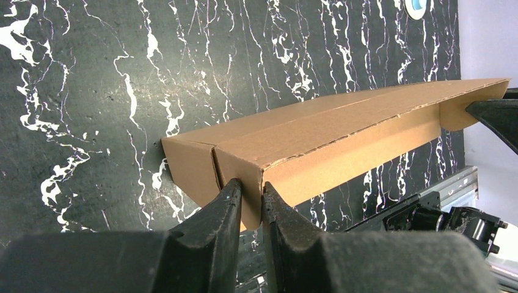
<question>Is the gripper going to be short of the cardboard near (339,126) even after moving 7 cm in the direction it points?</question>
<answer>No</answer>
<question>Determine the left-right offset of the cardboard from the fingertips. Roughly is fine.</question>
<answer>6 cm to the right</answer>
